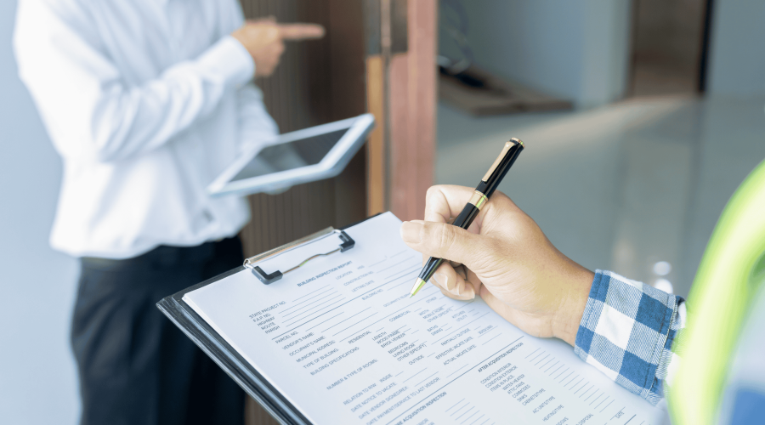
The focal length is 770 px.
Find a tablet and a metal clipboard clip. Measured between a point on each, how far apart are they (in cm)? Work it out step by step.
Tablet: at (294, 158), depth: about 92.1 cm
Metal clipboard clip: at (292, 246), depth: about 61.2 cm
Offset in the image plane: about 9.7 cm
Depth offset = 92.1 - 61.2 = 30.9 cm
Total distance = sqrt(offset in the image plane^2 + depth offset^2) = sqrt(9.7^2 + 30.9^2) = 32.4 cm
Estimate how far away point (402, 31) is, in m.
1.173
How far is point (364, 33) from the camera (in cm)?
113.7
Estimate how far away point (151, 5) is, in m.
0.877
